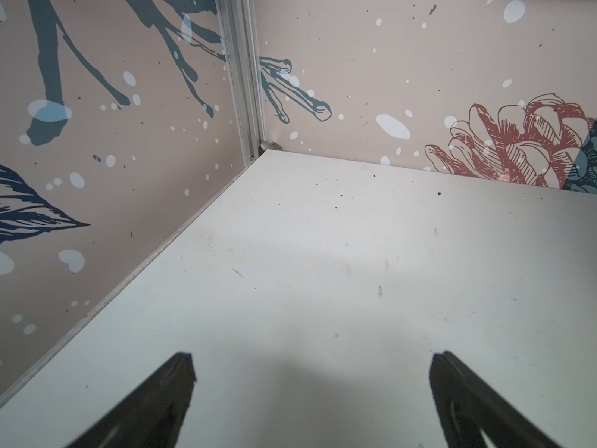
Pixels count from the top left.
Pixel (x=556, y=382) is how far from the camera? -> about 172 millimetres
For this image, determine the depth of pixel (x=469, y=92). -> about 366 millimetres
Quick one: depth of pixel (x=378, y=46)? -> about 375 millimetres
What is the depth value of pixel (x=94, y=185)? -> about 281 millimetres
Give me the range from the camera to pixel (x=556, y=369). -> about 178 millimetres
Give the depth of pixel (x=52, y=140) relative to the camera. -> about 241 millimetres
